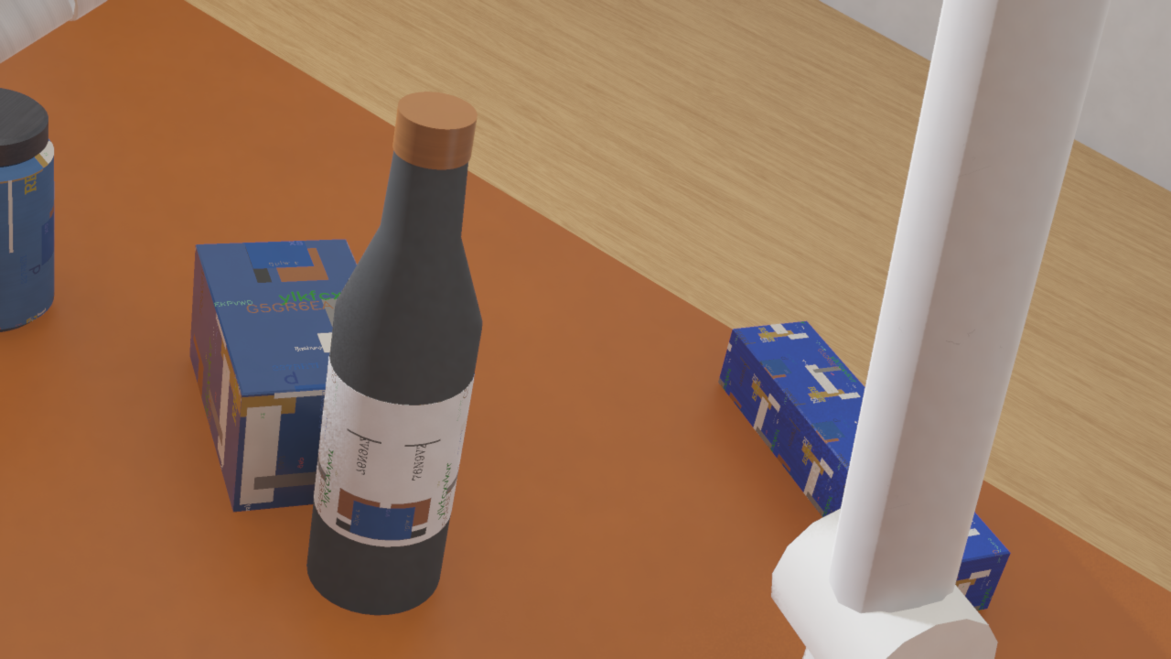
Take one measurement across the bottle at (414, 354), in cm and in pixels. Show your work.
True size ≈ 5.8 cm
Opposite edges: (330, 345), (475, 361)
Size in the image = sqrt((475 - 330)^2 + (361 - 345)^2) = 146 px
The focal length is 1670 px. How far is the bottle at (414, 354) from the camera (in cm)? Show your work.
Depth = focal length * true size / size in the image = 1670 * 5.8 / 146 = 66.3 cm
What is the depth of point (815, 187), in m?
2.869
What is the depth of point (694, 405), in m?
0.899
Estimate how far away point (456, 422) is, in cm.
68.4
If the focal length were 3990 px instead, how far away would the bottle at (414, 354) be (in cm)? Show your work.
Depth = focal length * true size / size in the image = 3990 * 5.8 / 146 = 158.5 cm
